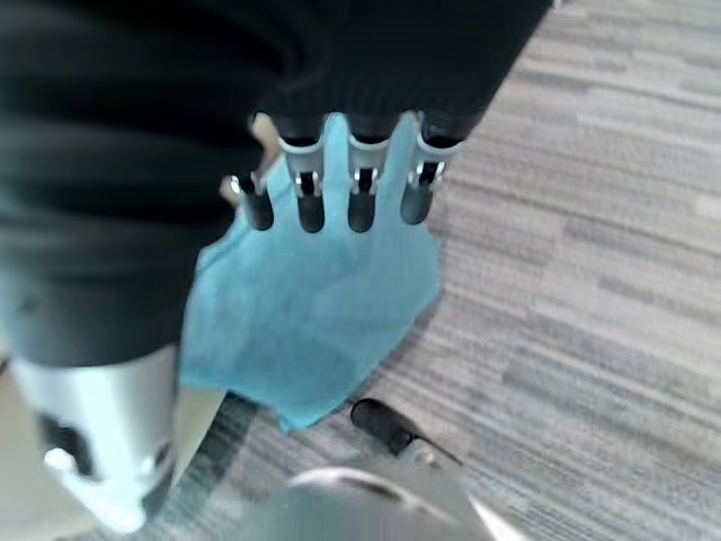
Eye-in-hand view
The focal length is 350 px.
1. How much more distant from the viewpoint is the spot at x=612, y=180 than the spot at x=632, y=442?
around 9.7cm
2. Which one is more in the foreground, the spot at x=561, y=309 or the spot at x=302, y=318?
the spot at x=302, y=318
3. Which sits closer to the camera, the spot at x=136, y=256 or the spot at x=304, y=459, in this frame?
the spot at x=136, y=256
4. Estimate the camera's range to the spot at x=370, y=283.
around 48.9cm
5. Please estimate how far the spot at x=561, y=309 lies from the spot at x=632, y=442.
around 19.6cm
